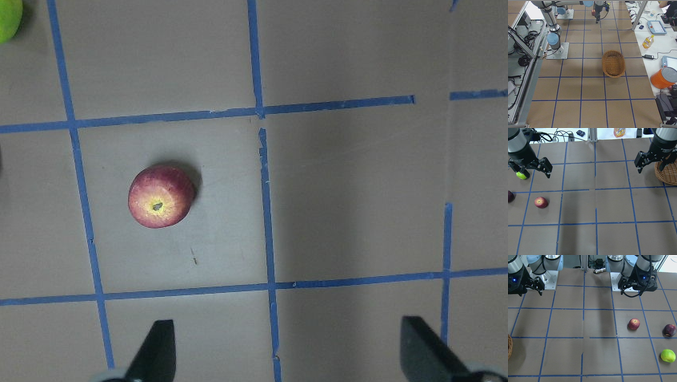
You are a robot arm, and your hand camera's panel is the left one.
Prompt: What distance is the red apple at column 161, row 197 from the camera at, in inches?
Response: Estimated at 16.7 inches.

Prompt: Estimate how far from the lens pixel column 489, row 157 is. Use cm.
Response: Pixel column 489, row 157 sits about 47.1 centimeters away.

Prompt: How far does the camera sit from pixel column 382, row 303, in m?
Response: Its depth is about 0.514 meters.

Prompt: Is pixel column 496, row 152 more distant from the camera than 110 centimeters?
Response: nope

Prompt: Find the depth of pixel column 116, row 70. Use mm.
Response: Roughly 457 millimeters.

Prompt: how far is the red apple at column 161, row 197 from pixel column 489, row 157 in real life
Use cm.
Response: Somewhere around 41.2 centimeters.

